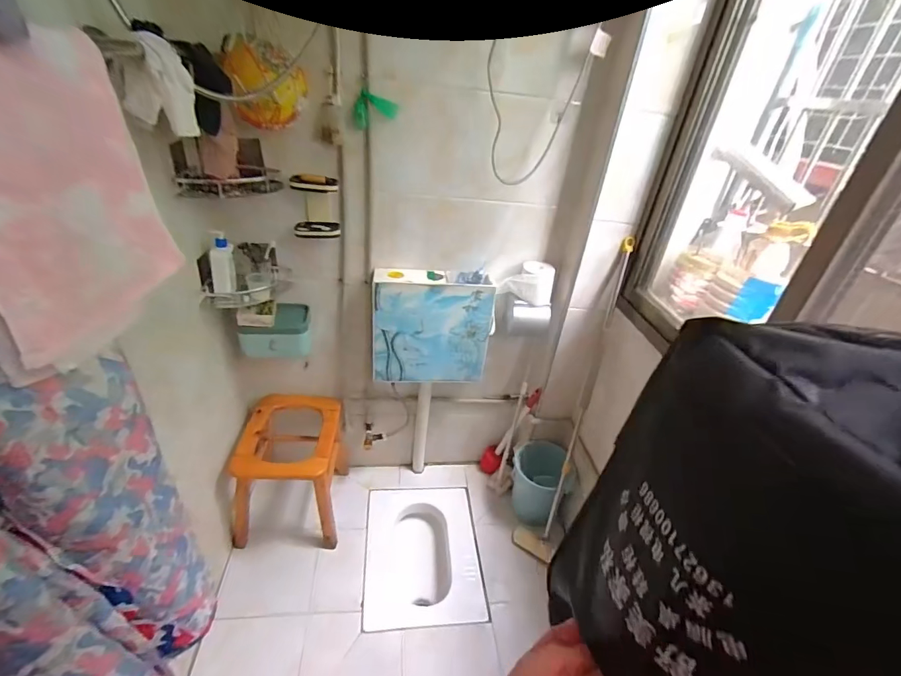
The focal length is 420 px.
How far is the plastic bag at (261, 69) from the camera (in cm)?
84.0
